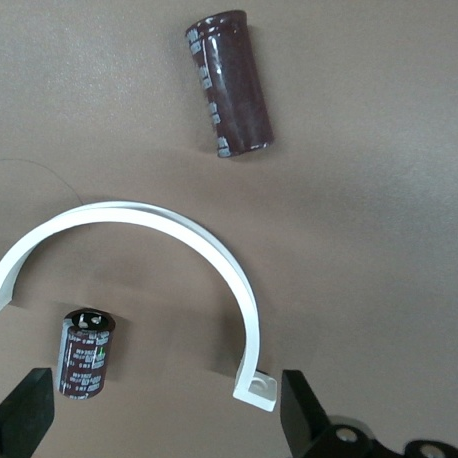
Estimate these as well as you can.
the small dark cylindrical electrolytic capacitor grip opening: 2.8 centimetres
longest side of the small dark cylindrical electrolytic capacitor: 5.2 centimetres
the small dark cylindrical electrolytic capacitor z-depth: 22.1 centimetres
